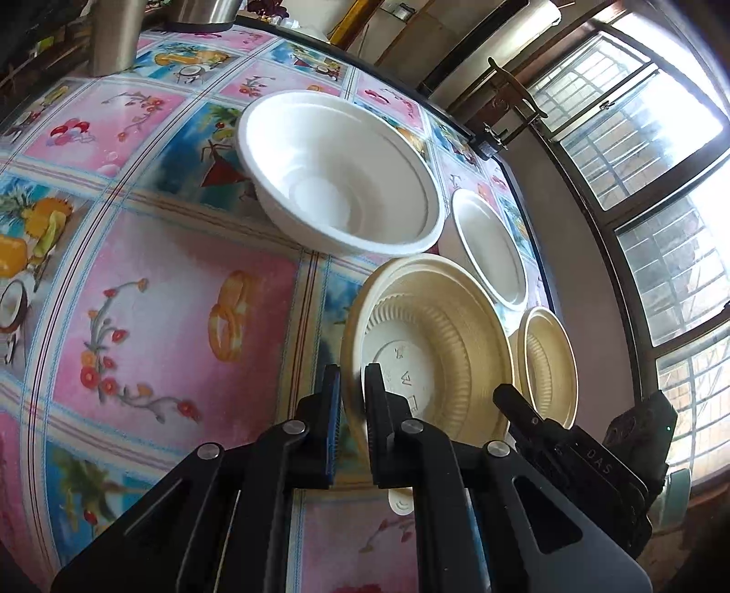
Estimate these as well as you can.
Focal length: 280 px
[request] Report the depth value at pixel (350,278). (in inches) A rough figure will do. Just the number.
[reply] 8
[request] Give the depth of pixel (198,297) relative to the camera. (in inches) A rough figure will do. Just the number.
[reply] 5
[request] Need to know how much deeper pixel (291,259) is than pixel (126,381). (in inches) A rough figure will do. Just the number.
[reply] 3
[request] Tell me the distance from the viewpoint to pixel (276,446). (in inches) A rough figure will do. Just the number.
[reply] 3
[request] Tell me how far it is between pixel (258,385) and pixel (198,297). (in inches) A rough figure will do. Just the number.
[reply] 2
